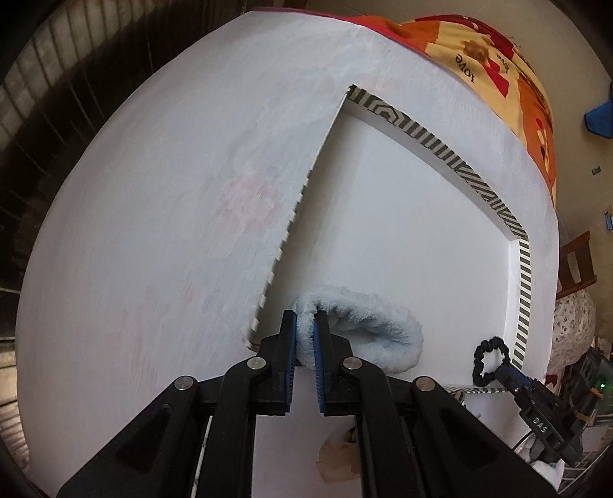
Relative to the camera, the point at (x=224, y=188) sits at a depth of 6.0 inches.
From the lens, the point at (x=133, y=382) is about 4.2 inches away.
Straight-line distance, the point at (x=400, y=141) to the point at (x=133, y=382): 12.3 inches.
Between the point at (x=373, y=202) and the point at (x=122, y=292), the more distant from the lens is the point at (x=373, y=202).
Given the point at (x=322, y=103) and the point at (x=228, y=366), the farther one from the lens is the point at (x=322, y=103).
